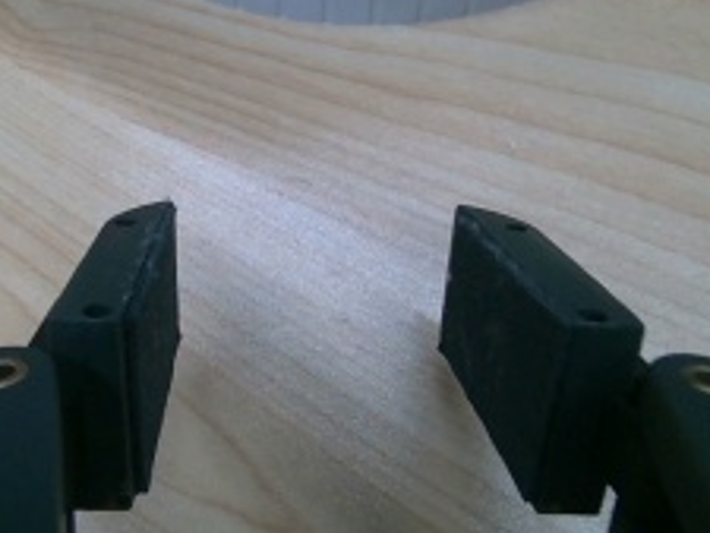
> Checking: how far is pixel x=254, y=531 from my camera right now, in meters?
Roughly 0.103 meters from the viewpoint.
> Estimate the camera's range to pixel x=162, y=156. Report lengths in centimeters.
Estimated at 13.2 centimeters.
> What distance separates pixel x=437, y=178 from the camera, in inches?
The depth is 5.2 inches.
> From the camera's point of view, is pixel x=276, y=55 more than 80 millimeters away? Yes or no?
yes
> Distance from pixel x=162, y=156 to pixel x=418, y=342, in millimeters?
I'd say 61 millimeters.
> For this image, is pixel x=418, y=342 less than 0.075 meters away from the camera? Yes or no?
no
